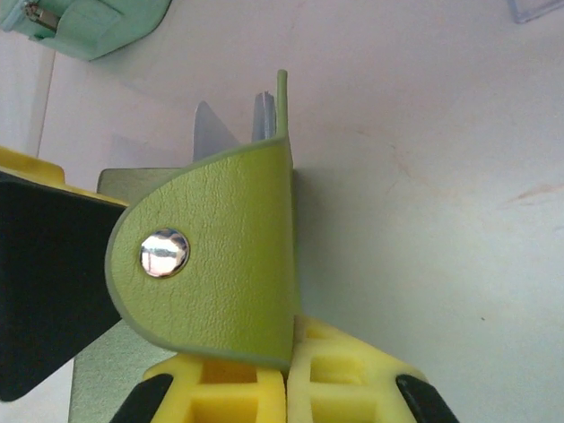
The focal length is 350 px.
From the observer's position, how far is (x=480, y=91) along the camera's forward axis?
114 mm

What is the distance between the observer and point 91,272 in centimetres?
9.8

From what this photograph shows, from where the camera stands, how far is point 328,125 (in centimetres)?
15.6

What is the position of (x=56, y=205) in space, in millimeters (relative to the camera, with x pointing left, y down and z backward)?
(56, -1, -86)

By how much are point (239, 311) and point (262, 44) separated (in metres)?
0.174

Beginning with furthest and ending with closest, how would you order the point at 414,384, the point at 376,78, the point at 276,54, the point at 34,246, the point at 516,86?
the point at 276,54 → the point at 376,78 → the point at 516,86 → the point at 34,246 → the point at 414,384

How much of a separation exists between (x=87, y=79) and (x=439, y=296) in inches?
18.57

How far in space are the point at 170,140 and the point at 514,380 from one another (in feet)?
0.775

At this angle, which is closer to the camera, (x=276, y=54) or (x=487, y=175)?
(x=487, y=175)

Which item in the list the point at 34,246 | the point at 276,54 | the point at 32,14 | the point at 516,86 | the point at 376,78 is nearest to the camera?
the point at 34,246

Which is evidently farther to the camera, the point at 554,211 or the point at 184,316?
the point at 554,211

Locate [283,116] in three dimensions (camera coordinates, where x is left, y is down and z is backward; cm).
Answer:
(0.0, -2.4, -9.0)

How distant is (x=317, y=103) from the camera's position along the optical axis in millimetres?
162

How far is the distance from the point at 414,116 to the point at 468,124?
0.76 inches

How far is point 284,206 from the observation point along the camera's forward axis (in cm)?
7.7

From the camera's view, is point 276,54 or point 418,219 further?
point 276,54

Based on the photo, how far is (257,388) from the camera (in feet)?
0.199

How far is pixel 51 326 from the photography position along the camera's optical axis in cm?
9.2

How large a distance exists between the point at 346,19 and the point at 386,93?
0.155 ft

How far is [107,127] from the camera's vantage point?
0.354m

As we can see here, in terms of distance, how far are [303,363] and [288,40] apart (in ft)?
0.542

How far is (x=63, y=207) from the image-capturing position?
0.088 m

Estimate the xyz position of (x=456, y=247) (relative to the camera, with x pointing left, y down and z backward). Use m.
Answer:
(-0.055, 0.011, -0.112)
